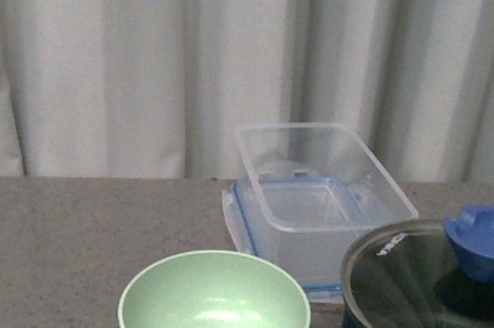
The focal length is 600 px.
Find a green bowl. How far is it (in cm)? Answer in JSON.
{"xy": [214, 321], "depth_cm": 47.8}
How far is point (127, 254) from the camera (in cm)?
58.2
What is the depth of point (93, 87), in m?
0.656
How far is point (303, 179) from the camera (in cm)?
70.8
